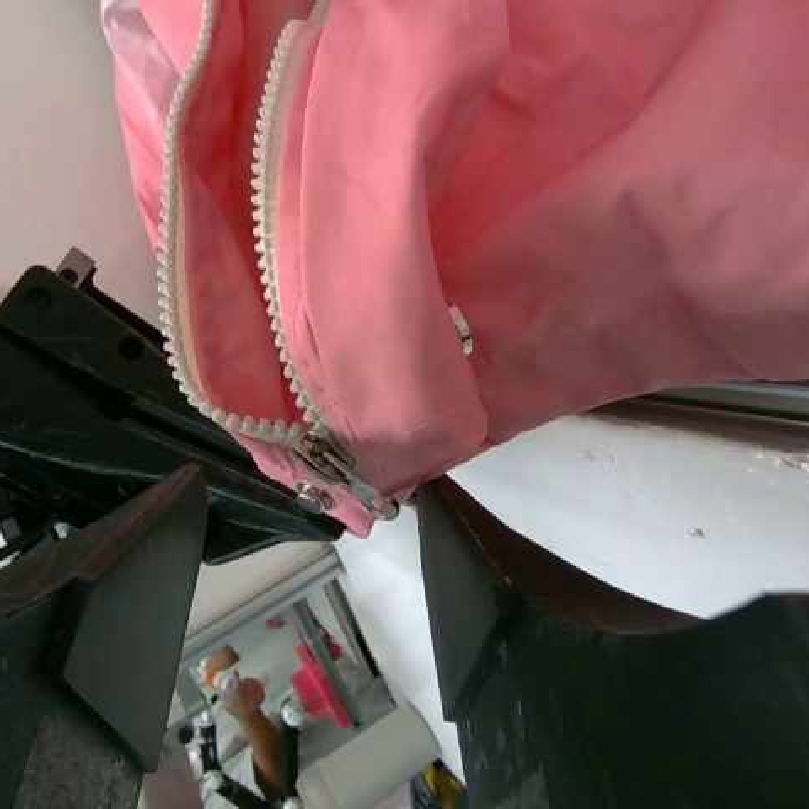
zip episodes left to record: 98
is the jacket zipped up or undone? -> It's undone, with the two rows of teeth spread apart.
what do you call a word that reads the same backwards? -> A palindrome
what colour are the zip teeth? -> The zip teeth are off-white.
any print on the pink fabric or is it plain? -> Plain, no print
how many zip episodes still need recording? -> 98 episodes
